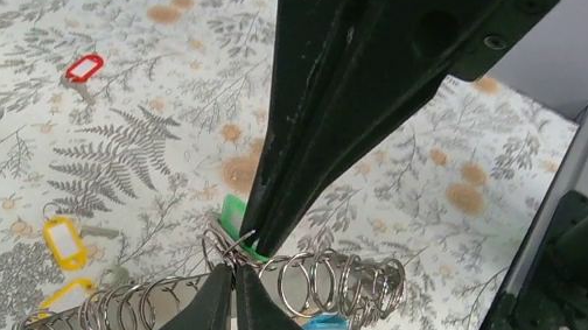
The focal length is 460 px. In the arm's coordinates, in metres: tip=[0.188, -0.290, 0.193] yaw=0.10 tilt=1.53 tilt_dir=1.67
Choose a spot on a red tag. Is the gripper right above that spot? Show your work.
Red tag: pixel (89, 65)
Where the gripper would land: (231, 271)
Offset right in the image ≈ -0.129 m
Offset up in the image ≈ 0.337 m
Image right, in the arm's axes = (cos(yaw), sin(yaw)) = (cos(0.10), sin(0.10)) = (0.995, 0.100)
Image up, in the arm's axes = (-sin(yaw), cos(yaw)) = (-0.100, 0.995)
Move = offset right × image right + offset up × image up = -0.129 × (0.995, 0.100) + 0.337 × (-0.100, 0.995) = (-0.162, 0.322) m
Goal = tip + move = (0.188, -0.290) + (-0.162, 0.322) = (0.026, 0.032) m
Distance to move = √((-0.162)² + 0.322²) = 0.360 m
Lined up (within 0.02 m)? 0.360 ≥ 0.02, so no
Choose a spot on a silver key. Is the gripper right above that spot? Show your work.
Silver key: pixel (81, 86)
Where the gripper would land: (231, 271)
Offset right in the image ≈ -0.130 m
Offset up in the image ≈ 0.303 m
Image right, in the arm's axes = (cos(yaw), sin(yaw)) = (cos(0.10), sin(0.10)) = (0.995, 0.100)
Image up, in the arm's axes = (-sin(yaw), cos(yaw)) = (-0.100, 0.995)
Move = offset right × image right + offset up × image up = -0.130 × (0.995, 0.100) + 0.303 × (-0.100, 0.995) = (-0.160, 0.288) m
Goal = tip + move = (0.188, -0.290) + (-0.160, 0.288) = (0.028, -0.002) m
Distance to move = √((-0.160)² + 0.288²) = 0.329 m
Lined up (within 0.02 m)? 0.329 ≥ 0.02, so no
